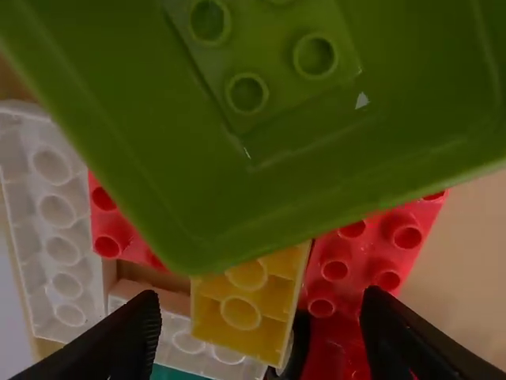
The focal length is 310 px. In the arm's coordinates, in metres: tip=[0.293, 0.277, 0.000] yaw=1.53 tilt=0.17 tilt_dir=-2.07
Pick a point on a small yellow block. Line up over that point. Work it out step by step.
Small yellow block: at (241, 309)
Spot straight below the gripper: (261, 305)
Error right in the picture ≈ -0.005 m
Error up in the picture ≈ 0.002 m
Picture right, in the arm's axes = (cos(yaw), sin(yaw)) = (cos(1.53), sin(1.53)) = (0.041, 0.999)
Picture up, in the arm's axes = (-sin(yaw), cos(yaw)) = (-0.999, 0.041)
Move = error right × picture right + error up × picture up = -0.005 × (0.041, 0.999) + 0.002 × (-0.999, 0.041) = (-0.002, -0.005) m
New position = tip + move = (0.293, 0.277) + (-0.002, -0.005) = (0.291, 0.272) m
Distance to move = √((-0.002)² + (-0.005)²) = 0.005 m
Lined up already (within 0.02 m)? 0.005 < 0.02, so yes
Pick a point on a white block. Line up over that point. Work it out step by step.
White block: at (55, 213)
Spot straight below the gripper: (261, 305)
Error right in the picture ≈ -0.073 m
Error up in the picture ≈ 0.022 m
Picture right, in the arm's axes = (cos(yaw), sin(yaw)) = (cos(1.53), sin(1.53)) = (0.041, 0.999)
Picture up, in the arm's axes = (-sin(yaw), cos(yaw)) = (-0.999, 0.041)
Move = error right × picture right + error up × picture up = -0.073 × (0.041, 0.999) + 0.022 × (-0.999, 0.041) = (-0.025, -0.072) m
New position = tip + move = (0.293, 0.277) + (-0.025, -0.072) = (0.268, 0.205) m
Distance to move = √((-0.025)² + (-0.072)²) = 0.076 m
Lined up already (within 0.02 m)? 0.076 ≥ 0.02, so no
